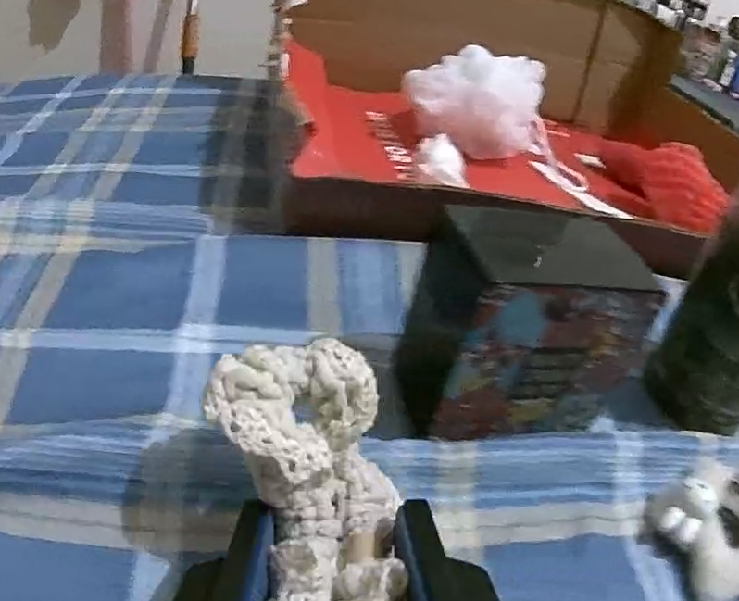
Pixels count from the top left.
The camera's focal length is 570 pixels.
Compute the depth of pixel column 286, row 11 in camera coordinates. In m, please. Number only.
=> 0.381
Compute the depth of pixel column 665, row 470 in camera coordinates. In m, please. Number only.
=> 0.182
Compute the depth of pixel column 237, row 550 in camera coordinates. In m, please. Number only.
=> 0.093
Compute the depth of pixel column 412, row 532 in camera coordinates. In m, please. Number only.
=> 0.101
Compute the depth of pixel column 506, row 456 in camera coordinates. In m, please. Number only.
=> 0.171
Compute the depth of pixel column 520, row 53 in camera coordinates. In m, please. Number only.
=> 0.462
